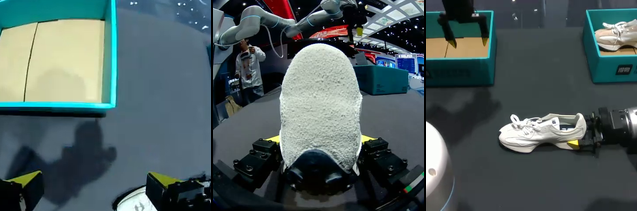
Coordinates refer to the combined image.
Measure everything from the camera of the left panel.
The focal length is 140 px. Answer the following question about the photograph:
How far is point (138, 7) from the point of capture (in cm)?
42.4

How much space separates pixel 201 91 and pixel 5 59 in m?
0.636

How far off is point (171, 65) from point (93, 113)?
0.283m

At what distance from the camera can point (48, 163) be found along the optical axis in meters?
0.337

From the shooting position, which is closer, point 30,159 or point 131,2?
point 30,159

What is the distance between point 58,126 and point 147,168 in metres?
0.267

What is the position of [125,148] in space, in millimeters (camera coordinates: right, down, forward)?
(53, 112, 364)

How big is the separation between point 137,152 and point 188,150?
0.577 feet

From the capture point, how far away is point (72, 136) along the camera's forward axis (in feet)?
1.155

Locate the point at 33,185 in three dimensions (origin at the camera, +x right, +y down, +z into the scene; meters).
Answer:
(-0.051, 0.055, 0.081)

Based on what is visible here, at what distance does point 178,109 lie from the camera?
15.49 inches

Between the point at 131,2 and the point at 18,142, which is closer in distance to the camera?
the point at 18,142

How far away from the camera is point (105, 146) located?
358 millimetres

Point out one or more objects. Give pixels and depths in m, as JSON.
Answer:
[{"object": "shoe", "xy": [137, 208], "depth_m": 0.290}]

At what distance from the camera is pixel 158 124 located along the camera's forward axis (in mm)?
381

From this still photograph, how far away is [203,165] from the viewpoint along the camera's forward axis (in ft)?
1.266

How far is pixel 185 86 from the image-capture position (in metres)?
0.405

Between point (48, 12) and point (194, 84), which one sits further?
point (194, 84)
